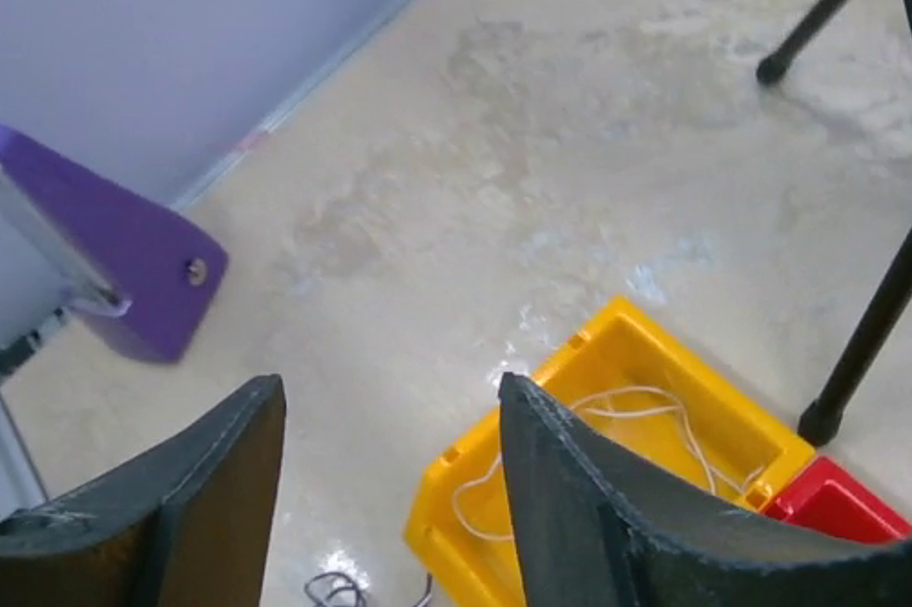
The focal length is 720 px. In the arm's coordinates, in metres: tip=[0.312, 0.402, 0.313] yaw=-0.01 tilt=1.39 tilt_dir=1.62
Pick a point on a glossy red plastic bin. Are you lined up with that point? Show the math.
Glossy red plastic bin: at (825, 500)
Spot straight below the gripper: (580, 582)
Error right in the picture ≈ 0.119 m
Error up in the picture ≈ 0.019 m
Picture right, in the arm's axes = (cos(yaw), sin(yaw)) = (cos(-0.01), sin(-0.01)) = (1.000, -0.010)
Picture up, in the arm's axes = (-sin(yaw), cos(yaw)) = (0.010, 1.000)
Move = error right × picture right + error up × picture up = 0.119 × (1.000, -0.010) + 0.019 × (0.010, 1.000) = (0.119, 0.018) m
New position = tip + move = (0.312, 0.402) + (0.119, 0.018) = (0.431, 0.420) m
Distance to move = √(0.119² + 0.018²) = 0.120 m
Lined up (within 0.02 m)? 0.120 ≥ 0.02, so no
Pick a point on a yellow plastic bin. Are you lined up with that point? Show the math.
Yellow plastic bin: at (622, 347)
Spot straight below the gripper: (580, 582)
Error right in the picture ≈ 0.044 m
Error up in the picture ≈ 0.112 m
Picture right, in the arm's axes = (cos(yaw), sin(yaw)) = (cos(-0.01), sin(-0.01)) = (1.000, -0.010)
Picture up, in the arm's axes = (-sin(yaw), cos(yaw)) = (0.010, 1.000)
Move = error right × picture right + error up × picture up = 0.044 × (1.000, -0.010) + 0.112 × (0.010, 1.000) = (0.045, 0.112) m
New position = tip + move = (0.312, 0.402) + (0.045, 0.112) = (0.357, 0.514) m
Distance to move = √(0.045² + 0.112²) = 0.121 m
Lined up (within 0.02 m)? 0.121 ≥ 0.02, so no
